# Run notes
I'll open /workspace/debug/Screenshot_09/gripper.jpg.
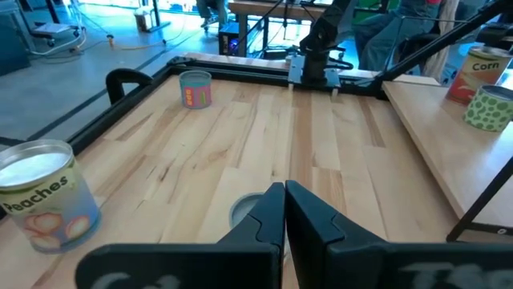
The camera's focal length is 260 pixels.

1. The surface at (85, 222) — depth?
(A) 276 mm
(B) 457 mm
A
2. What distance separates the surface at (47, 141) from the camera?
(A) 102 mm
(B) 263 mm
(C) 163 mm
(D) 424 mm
B
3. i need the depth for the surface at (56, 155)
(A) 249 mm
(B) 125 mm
A
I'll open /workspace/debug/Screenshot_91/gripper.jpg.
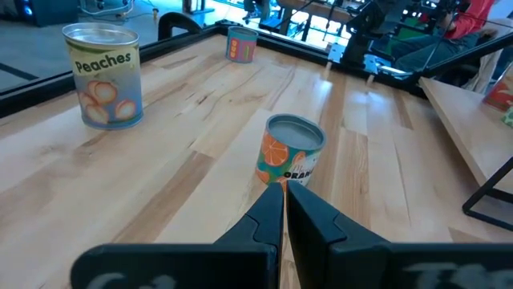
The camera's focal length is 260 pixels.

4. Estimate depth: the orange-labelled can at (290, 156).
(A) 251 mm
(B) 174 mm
A
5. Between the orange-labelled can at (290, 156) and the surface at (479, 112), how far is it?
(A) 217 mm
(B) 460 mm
B
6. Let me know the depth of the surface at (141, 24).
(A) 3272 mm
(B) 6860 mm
A
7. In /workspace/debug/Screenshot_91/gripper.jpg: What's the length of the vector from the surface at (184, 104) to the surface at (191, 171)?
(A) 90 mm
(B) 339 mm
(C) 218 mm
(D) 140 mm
D
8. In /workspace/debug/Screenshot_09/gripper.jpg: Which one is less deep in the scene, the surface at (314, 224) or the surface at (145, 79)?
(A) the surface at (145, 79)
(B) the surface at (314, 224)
B
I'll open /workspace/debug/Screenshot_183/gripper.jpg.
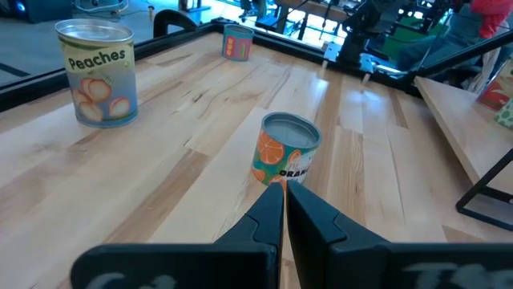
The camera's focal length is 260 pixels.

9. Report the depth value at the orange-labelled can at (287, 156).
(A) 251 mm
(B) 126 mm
A
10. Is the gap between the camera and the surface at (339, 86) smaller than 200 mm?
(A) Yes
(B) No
B
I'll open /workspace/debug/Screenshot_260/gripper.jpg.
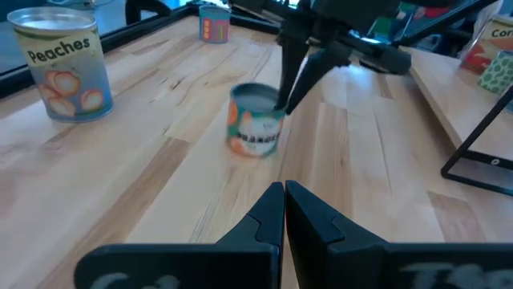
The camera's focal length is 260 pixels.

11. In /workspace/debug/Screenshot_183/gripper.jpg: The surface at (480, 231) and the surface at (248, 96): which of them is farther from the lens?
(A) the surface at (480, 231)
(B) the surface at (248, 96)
B
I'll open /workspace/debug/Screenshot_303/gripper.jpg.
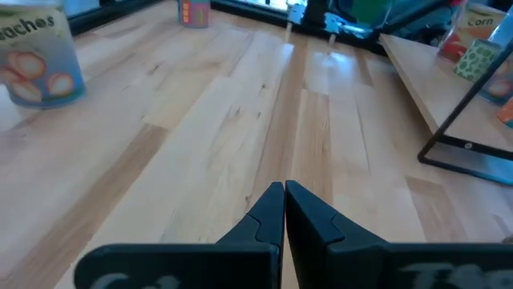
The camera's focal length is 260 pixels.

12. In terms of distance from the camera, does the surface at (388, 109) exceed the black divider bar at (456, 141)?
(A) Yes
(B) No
A
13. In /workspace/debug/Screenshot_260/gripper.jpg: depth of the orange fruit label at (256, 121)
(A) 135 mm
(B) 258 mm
B
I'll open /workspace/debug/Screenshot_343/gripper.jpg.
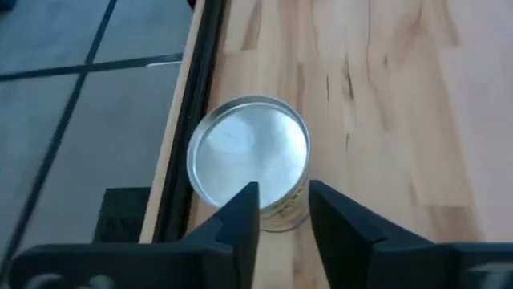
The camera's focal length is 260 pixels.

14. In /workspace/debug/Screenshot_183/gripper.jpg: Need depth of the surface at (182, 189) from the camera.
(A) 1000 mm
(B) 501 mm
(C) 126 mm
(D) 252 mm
D
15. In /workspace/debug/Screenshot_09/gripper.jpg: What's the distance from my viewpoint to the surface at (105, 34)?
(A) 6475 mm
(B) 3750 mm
B
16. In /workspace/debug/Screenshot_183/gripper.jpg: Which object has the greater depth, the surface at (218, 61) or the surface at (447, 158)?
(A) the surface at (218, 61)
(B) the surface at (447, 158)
A
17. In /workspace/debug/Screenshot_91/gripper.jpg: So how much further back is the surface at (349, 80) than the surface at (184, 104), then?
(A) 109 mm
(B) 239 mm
B
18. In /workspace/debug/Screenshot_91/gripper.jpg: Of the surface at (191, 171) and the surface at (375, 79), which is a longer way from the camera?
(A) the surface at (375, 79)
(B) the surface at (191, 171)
A
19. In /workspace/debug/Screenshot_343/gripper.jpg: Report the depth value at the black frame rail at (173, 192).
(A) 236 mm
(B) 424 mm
A
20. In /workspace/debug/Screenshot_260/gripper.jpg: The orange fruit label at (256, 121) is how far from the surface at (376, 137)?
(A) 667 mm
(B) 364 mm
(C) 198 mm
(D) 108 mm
C
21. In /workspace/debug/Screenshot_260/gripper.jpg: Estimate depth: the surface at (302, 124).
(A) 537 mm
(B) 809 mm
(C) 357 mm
C
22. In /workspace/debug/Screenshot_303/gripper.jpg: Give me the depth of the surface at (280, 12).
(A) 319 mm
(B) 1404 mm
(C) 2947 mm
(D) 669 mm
D
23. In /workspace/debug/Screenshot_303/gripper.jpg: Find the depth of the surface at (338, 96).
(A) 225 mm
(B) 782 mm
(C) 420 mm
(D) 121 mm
C
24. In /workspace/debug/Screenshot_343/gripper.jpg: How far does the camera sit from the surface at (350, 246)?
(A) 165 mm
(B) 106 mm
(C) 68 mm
C
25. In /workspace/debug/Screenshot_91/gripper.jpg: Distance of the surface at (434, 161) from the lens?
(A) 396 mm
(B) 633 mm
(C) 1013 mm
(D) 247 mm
A
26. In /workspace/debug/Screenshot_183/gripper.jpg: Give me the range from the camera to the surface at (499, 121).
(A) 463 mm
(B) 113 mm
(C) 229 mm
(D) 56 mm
A
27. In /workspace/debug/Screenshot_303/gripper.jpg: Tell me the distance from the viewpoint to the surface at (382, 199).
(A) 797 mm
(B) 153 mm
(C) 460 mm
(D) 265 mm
D
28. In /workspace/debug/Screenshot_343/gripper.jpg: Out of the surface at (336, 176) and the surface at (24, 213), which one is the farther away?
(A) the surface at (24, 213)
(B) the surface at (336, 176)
A
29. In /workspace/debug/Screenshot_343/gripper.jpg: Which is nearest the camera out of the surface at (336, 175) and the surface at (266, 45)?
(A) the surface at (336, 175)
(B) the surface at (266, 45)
A
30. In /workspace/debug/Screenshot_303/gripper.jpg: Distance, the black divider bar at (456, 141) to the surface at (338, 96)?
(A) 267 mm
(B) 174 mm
B
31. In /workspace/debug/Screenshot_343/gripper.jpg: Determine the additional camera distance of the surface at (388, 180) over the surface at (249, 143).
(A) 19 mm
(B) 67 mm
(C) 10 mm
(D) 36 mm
B
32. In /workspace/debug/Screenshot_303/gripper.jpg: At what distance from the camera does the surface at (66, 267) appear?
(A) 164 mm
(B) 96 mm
A
